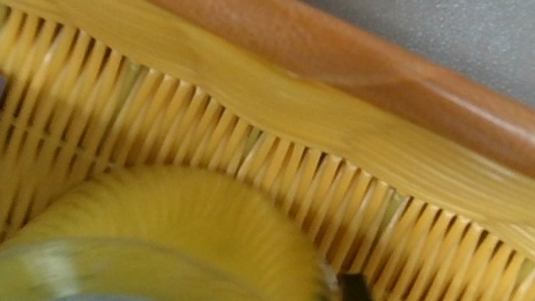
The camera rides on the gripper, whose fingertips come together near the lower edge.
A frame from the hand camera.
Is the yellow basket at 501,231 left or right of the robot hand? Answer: right
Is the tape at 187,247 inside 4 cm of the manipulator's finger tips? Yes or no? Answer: no
